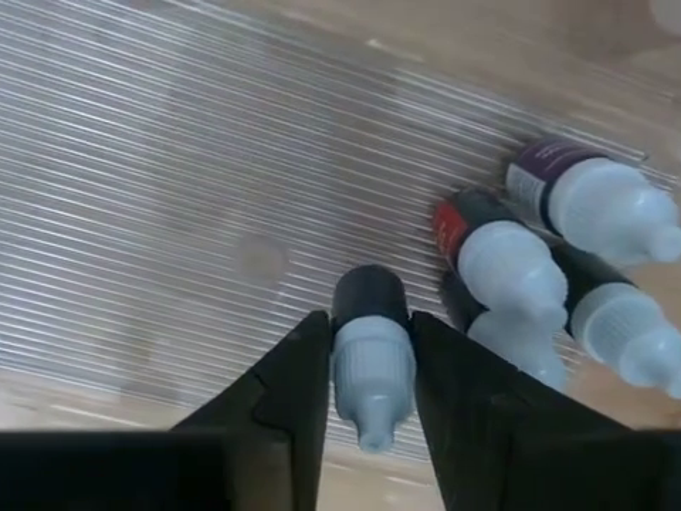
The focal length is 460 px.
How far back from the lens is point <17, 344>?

137mm

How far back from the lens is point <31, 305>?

132mm

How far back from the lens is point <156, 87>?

109mm

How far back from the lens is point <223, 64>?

108mm

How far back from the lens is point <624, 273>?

131mm

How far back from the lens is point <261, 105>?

112mm

